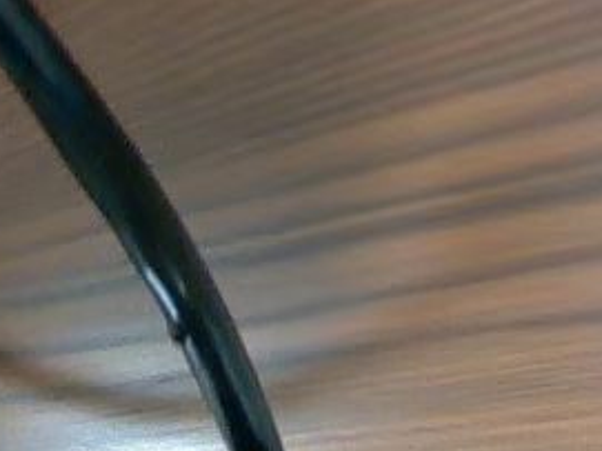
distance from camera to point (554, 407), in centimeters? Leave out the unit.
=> 11.1
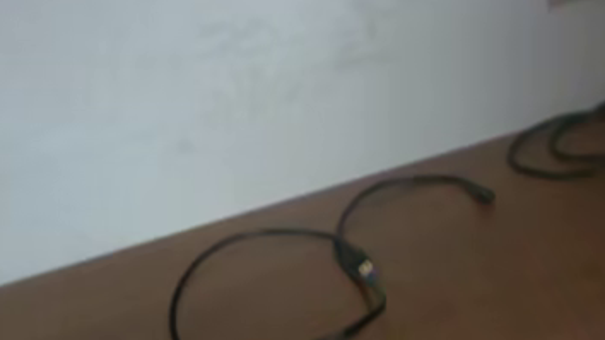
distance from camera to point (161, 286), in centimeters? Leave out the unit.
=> 54.8
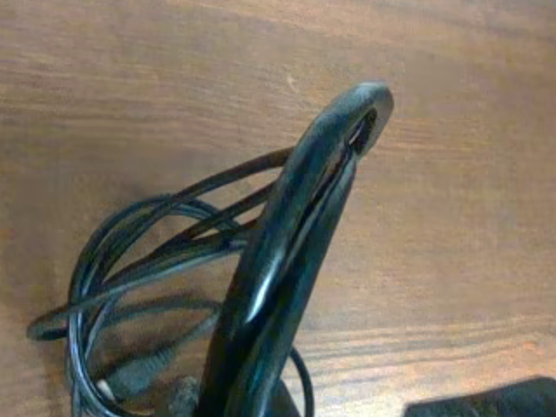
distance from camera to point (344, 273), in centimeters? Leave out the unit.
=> 42.1
